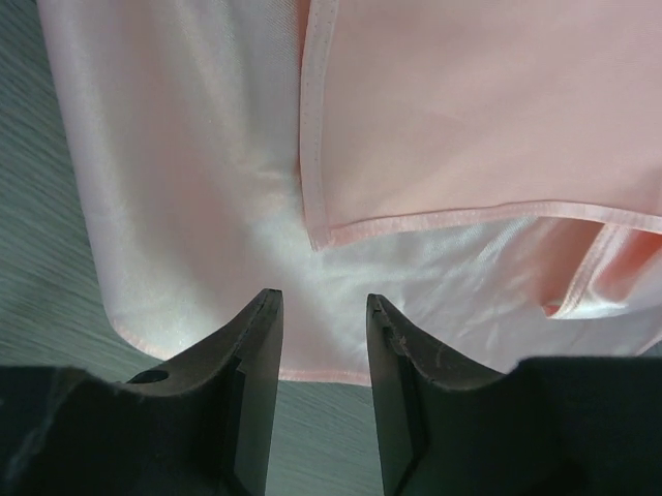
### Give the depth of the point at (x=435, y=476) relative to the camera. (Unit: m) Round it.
0.07 metres

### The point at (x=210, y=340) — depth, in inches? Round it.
4 inches

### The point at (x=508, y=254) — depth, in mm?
222 millimetres

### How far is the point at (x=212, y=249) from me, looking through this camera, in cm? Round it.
17 centimetres

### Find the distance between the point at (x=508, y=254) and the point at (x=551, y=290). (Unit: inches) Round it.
2 inches

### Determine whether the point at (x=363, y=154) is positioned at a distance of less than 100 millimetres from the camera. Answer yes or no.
No

